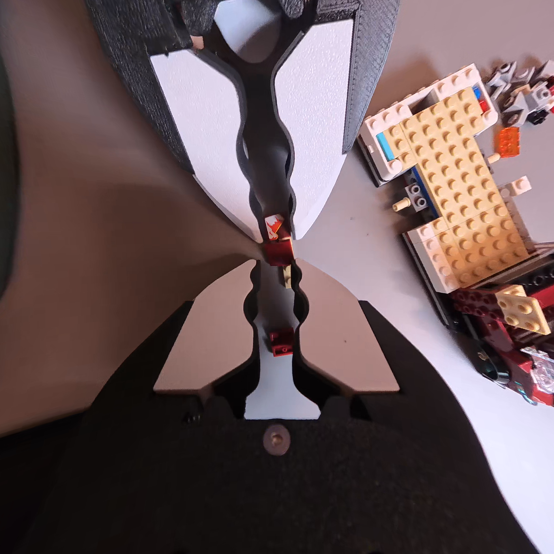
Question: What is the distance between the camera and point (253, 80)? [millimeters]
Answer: 147mm

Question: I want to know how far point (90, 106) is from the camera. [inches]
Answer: 6.0in

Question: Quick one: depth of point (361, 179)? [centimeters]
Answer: 14.8cm

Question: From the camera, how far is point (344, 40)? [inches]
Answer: 3.0in

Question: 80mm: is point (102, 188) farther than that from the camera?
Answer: Yes

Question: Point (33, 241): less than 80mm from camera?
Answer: No

